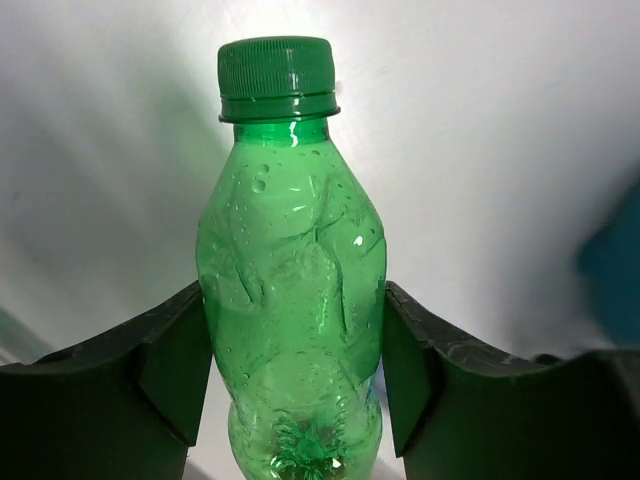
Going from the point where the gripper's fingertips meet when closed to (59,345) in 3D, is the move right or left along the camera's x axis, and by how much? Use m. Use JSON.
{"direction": "left", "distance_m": 0.049}

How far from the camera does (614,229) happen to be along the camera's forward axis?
0.30 metres

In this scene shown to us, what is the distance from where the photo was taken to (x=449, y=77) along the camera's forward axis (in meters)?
0.23

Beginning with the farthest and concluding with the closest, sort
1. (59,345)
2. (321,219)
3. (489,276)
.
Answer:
(489,276) → (321,219) → (59,345)

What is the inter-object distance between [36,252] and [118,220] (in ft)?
0.14

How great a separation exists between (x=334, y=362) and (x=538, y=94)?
230mm

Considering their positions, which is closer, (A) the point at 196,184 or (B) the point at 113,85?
(B) the point at 113,85

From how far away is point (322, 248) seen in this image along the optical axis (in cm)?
10.6

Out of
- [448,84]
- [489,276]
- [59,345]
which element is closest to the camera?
[59,345]

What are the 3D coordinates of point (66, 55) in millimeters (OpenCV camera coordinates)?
(-105, -81, 166)

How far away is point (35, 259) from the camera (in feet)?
0.63

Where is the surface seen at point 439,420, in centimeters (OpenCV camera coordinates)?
(3.3, 4.6, 10.0)

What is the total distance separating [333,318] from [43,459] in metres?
0.07

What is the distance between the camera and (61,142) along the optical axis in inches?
7.00

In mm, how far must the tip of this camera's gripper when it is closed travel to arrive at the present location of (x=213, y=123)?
99

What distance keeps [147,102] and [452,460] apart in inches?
7.28

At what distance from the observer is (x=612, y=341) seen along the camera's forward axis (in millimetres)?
318

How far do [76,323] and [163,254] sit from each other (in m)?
0.06

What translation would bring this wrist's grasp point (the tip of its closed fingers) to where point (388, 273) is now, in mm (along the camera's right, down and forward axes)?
(57, 3, 116)

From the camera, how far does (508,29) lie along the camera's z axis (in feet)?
0.74

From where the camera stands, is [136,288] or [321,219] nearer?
[321,219]

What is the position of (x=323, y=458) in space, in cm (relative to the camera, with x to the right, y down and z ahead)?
(0.4, 7.0, 12.7)

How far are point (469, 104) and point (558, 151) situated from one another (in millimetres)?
87

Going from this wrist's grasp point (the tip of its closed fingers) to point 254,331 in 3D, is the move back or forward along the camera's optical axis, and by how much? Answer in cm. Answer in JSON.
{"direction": "back", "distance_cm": 3.6}

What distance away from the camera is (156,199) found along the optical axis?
0.657 ft

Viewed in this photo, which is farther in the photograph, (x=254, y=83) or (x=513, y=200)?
(x=513, y=200)

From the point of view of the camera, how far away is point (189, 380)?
129mm
